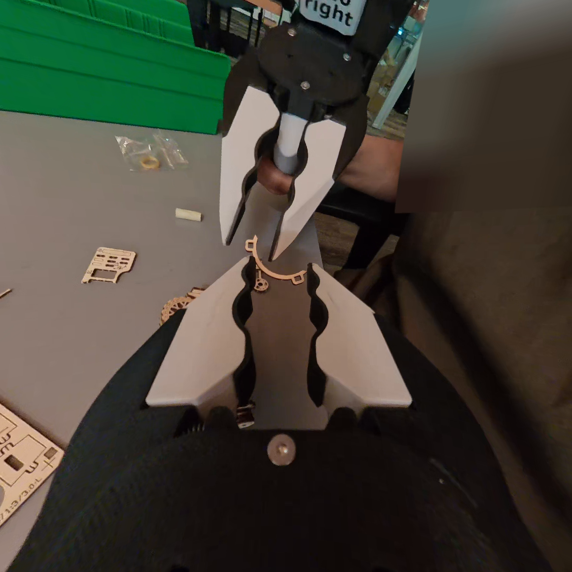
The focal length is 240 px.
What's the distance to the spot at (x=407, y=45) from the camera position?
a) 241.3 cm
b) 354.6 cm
b)

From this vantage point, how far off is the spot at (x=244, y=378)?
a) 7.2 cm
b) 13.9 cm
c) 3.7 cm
a)

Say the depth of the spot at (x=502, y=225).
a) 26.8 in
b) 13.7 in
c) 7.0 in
c)

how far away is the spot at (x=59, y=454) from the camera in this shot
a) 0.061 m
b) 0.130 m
b)

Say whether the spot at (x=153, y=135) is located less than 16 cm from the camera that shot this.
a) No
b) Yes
a)

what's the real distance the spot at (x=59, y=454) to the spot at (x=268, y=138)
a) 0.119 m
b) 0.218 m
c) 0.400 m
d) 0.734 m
b)

